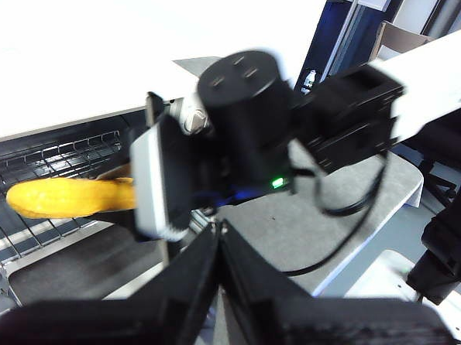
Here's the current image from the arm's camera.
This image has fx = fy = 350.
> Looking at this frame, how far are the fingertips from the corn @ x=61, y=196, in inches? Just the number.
4.7
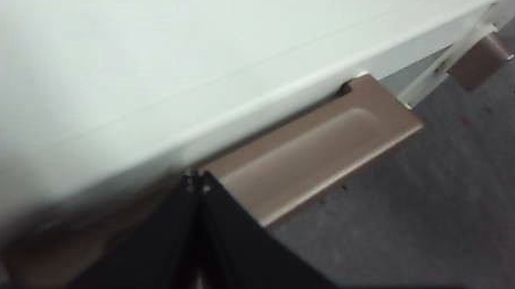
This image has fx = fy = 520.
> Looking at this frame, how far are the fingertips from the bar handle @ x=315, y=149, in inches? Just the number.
2.0
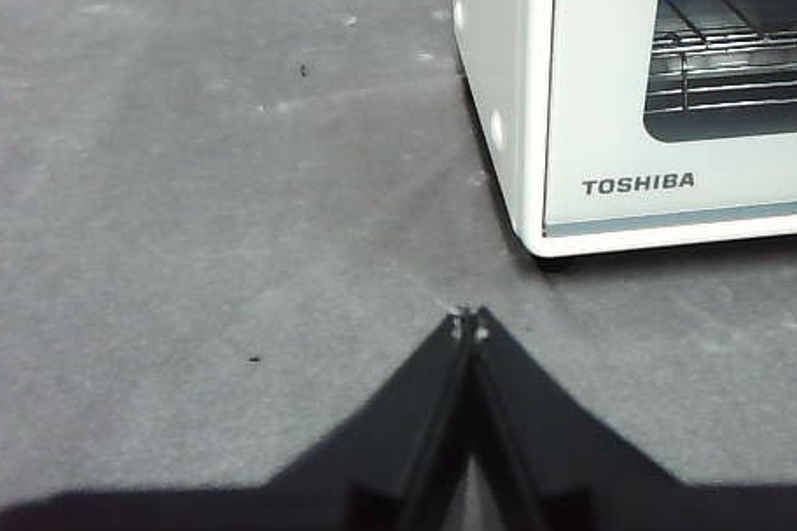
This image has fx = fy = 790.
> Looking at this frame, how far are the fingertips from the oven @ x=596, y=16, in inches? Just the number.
5.7
